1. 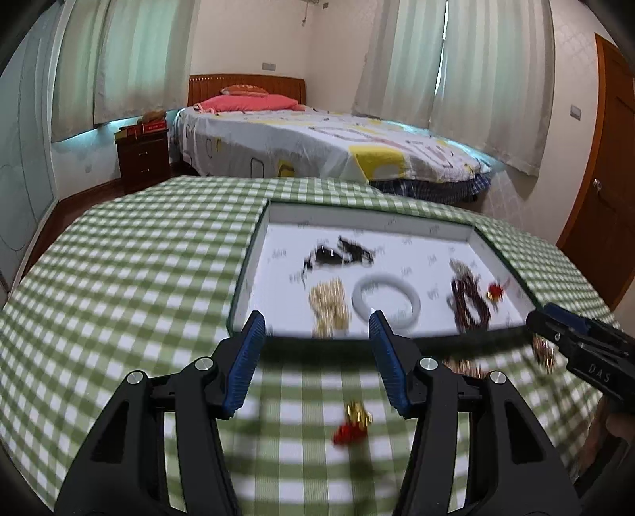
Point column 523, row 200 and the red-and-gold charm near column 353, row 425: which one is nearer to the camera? the red-and-gold charm near column 353, row 425
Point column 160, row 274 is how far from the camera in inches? approximately 8.8 inches
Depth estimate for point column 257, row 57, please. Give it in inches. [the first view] approximately 74.7 inches
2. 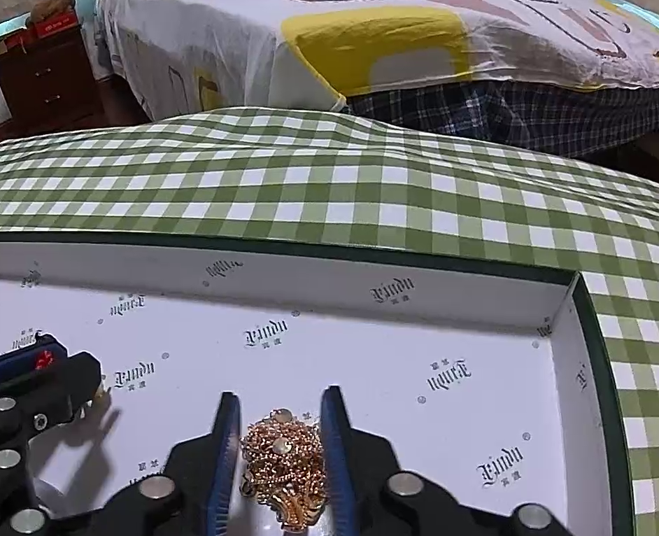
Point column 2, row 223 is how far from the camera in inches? approximately 10.2 inches
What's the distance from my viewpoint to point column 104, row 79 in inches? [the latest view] approximately 72.1 inches
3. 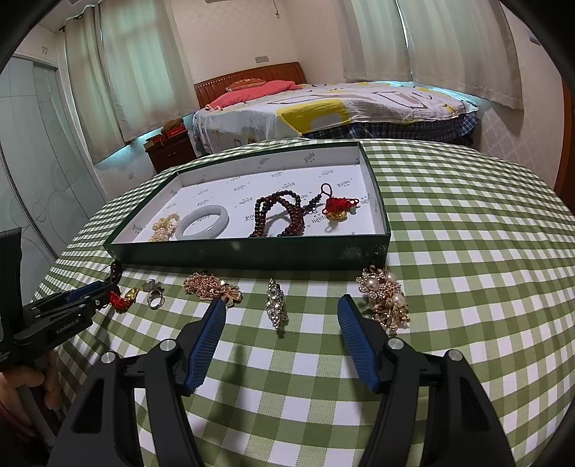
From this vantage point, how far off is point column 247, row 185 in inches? approximately 12.4 inches
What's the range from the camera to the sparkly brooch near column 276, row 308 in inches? approximately 5.6 inches
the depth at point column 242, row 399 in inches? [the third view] approximately 4.2 inches
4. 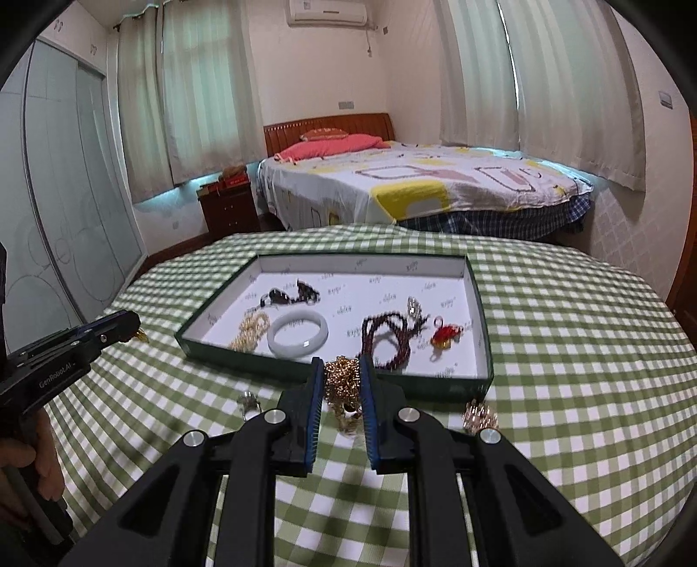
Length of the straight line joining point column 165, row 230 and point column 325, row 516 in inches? approximately 108.0 inches
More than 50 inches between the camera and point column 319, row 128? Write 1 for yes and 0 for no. 1
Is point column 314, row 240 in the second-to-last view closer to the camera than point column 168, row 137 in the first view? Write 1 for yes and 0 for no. 1
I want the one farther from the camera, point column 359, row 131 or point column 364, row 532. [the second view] point column 359, row 131
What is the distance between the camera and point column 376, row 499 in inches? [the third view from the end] approximately 2.9 inches
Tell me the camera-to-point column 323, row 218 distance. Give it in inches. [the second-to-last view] approximately 8.5 inches
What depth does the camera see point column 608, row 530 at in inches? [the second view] approximately 3.6 inches
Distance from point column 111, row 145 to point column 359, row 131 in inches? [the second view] approximately 8.3 inches
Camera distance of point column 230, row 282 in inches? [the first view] approximately 9.2 inches
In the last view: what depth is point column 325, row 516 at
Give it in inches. approximately 5.4 inches
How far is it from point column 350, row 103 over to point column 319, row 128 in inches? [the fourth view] approximately 19.4 inches
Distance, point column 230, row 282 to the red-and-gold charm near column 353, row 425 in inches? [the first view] approximately 6.8 inches
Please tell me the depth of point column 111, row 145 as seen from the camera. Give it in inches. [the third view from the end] approximately 12.6 inches
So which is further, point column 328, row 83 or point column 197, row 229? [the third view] point column 328, row 83
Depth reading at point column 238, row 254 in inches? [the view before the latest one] approximately 6.8 inches
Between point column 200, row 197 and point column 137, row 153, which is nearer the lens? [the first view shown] point column 200, row 197
